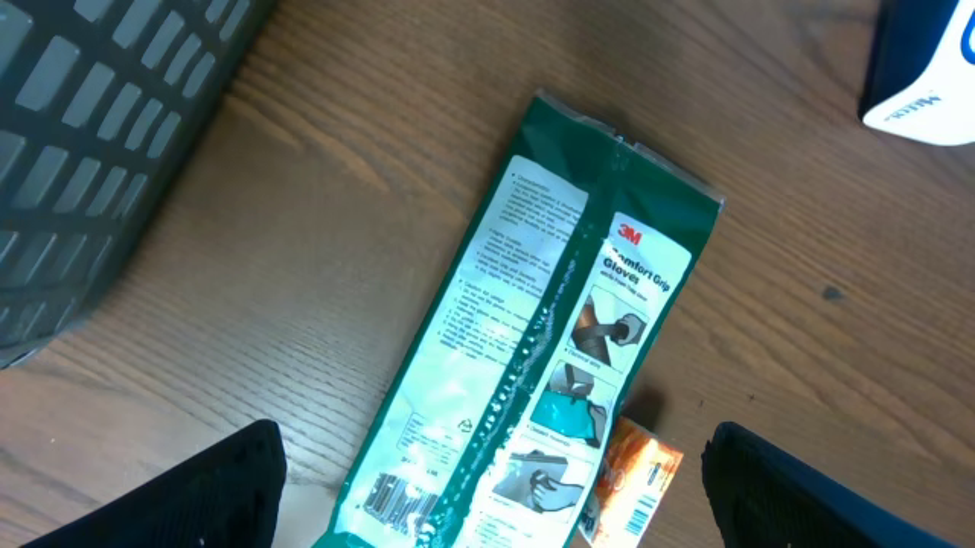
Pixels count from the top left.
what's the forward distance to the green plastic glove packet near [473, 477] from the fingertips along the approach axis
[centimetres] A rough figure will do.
Approximately 13 cm.
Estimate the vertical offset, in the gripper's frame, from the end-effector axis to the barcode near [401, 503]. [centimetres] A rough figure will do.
Shift 17 cm down.
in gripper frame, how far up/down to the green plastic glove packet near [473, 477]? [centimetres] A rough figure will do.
It's 15 cm down.
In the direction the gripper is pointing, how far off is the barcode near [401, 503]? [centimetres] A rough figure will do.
Approximately 12 cm.
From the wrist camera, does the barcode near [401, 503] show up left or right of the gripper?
From what I can see, left.
